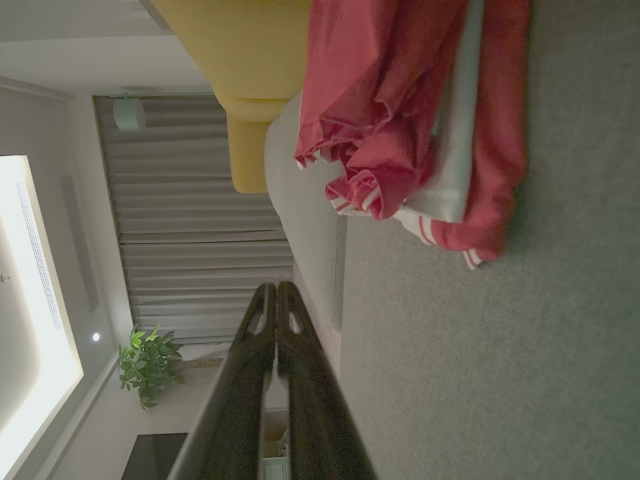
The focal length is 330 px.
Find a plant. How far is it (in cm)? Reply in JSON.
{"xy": [150, 357], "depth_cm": 342.3}
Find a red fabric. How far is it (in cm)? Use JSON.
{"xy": [381, 41], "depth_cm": 12.3}
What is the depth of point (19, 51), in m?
1.66
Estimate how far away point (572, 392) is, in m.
0.11
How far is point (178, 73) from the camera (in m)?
2.34
